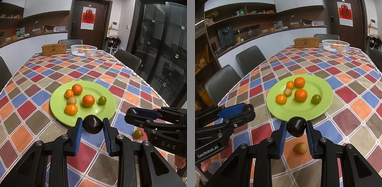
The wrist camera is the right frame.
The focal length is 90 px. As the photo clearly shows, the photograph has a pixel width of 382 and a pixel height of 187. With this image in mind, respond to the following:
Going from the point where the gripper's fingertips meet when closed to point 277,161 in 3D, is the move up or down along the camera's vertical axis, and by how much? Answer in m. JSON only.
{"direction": "down", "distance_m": 0.110}

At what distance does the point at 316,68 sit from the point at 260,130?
14.86 inches

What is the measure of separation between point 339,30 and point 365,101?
2.212m

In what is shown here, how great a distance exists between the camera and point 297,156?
162 mm

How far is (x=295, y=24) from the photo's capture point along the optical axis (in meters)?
1.549

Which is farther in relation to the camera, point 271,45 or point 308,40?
point 271,45

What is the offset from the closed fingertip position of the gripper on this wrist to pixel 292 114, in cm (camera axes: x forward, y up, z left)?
(11.0, -1.2, 0.2)

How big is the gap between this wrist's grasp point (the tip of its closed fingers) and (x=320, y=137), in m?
0.052

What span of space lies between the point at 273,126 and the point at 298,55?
568 millimetres

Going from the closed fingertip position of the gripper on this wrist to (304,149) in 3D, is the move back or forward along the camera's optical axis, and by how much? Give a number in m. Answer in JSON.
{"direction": "forward", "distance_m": 0.031}

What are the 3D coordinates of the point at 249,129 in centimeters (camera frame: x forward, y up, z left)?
(24.3, -10.9, 12.5)

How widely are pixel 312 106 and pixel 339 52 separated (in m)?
0.609

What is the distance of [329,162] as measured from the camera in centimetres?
4.2

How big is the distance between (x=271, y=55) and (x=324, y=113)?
1485 millimetres

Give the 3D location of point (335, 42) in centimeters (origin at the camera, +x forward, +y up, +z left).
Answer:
(70.9, 53.9, -46.8)

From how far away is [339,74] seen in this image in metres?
0.357

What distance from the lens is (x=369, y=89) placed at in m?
0.251

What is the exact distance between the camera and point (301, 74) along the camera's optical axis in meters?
0.415

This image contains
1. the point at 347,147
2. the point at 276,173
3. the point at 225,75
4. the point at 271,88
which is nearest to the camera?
the point at 347,147

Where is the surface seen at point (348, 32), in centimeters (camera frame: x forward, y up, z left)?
(138.5, 152.4, -136.5)

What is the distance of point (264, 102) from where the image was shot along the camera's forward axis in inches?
12.48

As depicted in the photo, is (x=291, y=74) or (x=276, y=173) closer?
(x=276, y=173)

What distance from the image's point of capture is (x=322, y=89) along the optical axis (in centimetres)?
28.6

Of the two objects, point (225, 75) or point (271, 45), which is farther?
point (271, 45)

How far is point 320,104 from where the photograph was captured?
239 mm

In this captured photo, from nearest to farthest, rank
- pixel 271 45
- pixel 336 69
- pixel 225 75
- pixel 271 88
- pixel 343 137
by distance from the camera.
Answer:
pixel 343 137
pixel 271 88
pixel 336 69
pixel 225 75
pixel 271 45

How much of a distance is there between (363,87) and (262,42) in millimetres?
1445
